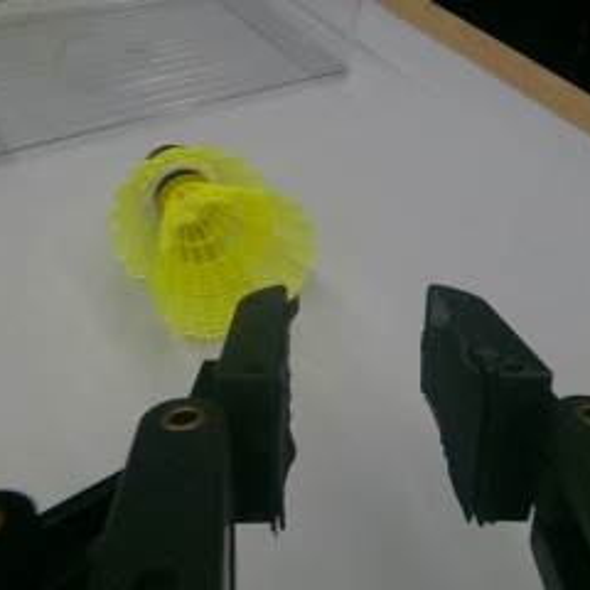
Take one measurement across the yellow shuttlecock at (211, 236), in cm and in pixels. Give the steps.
True span ≈ 6.0 cm
Opposite edges: (155, 293), (262, 185)
Span in the image = √((262 − 155)² + (293 − 185)²) = 152 px
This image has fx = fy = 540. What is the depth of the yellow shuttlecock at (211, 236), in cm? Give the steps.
Distance = focal length × true span ÷ span in the image = 540 × 6.0 ÷ 152 = 21.3 cm
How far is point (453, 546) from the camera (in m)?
0.176
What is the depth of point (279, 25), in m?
0.409
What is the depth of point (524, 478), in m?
0.078
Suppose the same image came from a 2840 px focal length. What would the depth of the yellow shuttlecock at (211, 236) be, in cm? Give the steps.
Distance = focal length × true span ÷ span in the image = 2840 × 6.0 ÷ 152 = 112.1 cm
